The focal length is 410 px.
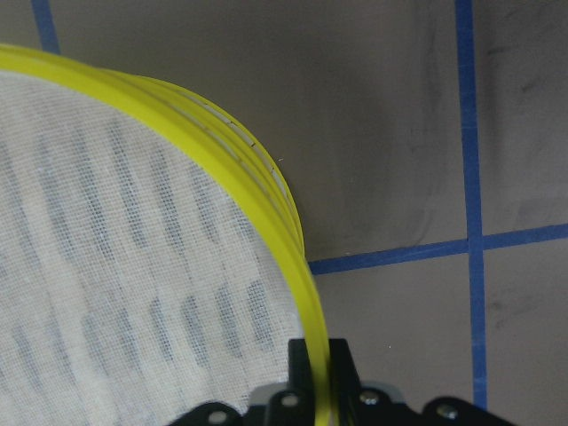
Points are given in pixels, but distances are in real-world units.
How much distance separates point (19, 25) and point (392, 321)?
0.296 meters

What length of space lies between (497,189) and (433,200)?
4.2 cm

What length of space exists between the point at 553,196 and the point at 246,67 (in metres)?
0.213

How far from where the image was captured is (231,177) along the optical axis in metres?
0.111

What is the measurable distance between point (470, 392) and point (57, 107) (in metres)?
0.313

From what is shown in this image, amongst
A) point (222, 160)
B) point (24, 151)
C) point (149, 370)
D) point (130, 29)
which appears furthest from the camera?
point (130, 29)

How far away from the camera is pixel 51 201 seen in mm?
163

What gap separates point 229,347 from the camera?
0.171 meters

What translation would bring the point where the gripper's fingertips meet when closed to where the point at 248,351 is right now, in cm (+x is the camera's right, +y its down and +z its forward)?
(-2.8, -0.2, 0.9)

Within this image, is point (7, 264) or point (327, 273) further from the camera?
point (327, 273)

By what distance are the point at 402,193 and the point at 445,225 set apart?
37mm

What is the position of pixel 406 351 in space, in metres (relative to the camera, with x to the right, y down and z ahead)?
(0.083, 0.100, 0.289)

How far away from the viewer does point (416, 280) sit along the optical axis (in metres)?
0.277

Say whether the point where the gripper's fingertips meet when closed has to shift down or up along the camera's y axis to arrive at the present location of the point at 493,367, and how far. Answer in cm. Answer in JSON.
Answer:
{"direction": "down", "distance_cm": 5.3}

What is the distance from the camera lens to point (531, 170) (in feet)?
0.861

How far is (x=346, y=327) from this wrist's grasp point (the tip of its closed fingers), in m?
0.128

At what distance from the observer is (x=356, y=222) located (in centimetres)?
26.7

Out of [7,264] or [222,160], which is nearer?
[222,160]

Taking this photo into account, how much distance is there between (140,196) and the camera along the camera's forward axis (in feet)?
0.533

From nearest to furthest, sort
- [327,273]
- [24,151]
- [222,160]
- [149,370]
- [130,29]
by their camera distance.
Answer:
1. [222,160]
2. [24,151]
3. [149,370]
4. [130,29]
5. [327,273]

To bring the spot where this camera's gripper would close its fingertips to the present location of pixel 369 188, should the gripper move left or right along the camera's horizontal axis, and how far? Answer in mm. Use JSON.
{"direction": "right", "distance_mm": 40}

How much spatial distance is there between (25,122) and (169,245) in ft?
0.229

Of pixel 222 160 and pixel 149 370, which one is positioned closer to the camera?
pixel 222 160

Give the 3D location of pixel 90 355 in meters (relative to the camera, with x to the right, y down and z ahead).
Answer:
(-0.086, 0.063, 0.178)

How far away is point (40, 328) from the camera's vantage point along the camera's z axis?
176 millimetres

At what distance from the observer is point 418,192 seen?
0.263 m

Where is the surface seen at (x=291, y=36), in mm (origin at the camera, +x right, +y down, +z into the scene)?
(1, -102, 241)
